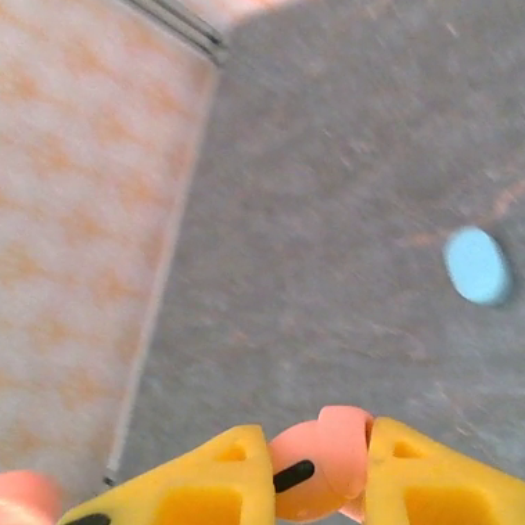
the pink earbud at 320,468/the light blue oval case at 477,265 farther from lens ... the light blue oval case
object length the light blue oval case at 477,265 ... 0.066 meters
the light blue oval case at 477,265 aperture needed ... 0.045 meters
